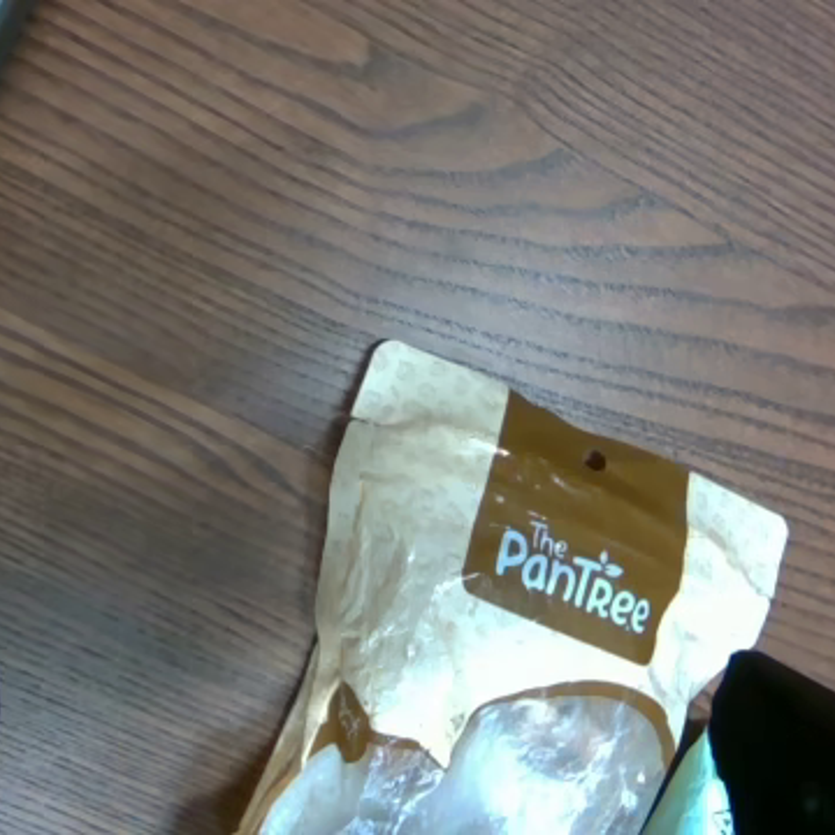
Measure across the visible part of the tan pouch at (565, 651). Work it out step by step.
Actual span ~ 12.5 cm
Edge pixels: (319, 587), (701, 687)
Apparent span = sqrt((701 - 319)**2 + (687 - 587)**2) = 395 px
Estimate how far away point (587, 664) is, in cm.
21.8
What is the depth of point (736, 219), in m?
0.243
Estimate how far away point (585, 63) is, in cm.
23.5
